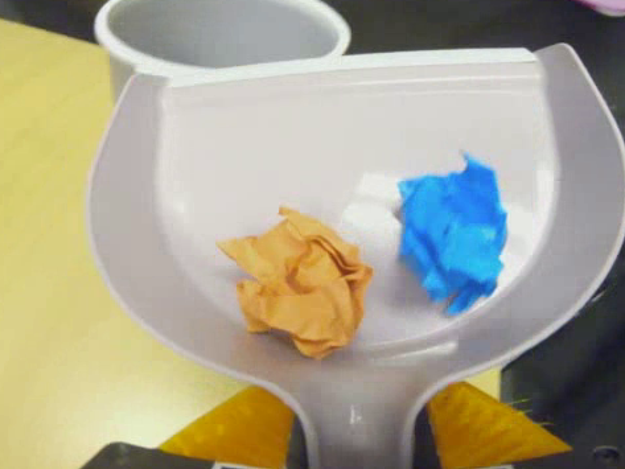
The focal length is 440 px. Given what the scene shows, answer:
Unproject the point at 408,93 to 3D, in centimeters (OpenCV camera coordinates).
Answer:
(4.2, -7.0, 17.7)

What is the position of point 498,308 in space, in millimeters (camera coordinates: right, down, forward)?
(67, 32, 146)

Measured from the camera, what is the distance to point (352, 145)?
0.589 feet

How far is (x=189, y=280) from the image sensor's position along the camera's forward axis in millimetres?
171

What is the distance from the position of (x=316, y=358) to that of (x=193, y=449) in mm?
64

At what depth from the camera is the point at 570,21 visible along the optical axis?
0.417 meters

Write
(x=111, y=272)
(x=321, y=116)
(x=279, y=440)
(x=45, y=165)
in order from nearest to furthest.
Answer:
(x=279, y=440) < (x=111, y=272) < (x=321, y=116) < (x=45, y=165)

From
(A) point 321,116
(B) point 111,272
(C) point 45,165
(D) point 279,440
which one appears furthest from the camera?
(C) point 45,165

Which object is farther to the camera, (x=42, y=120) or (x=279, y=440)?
(x=42, y=120)

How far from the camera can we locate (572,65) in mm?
149

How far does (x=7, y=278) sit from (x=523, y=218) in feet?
1.555

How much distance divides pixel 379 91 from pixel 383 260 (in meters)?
0.084

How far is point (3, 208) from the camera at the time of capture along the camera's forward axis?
1.399 feet

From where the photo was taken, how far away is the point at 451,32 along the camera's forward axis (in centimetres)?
48.9

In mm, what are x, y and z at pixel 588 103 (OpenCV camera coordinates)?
(110, -59, 142)

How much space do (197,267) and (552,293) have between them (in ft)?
0.446

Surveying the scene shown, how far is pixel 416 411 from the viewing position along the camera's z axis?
108mm

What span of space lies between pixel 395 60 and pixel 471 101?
4.0cm

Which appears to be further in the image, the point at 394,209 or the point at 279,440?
the point at 394,209

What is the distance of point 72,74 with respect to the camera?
59.8cm

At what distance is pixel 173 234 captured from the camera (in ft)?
0.591

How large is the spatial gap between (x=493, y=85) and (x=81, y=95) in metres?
0.619

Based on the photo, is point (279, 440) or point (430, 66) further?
point (430, 66)
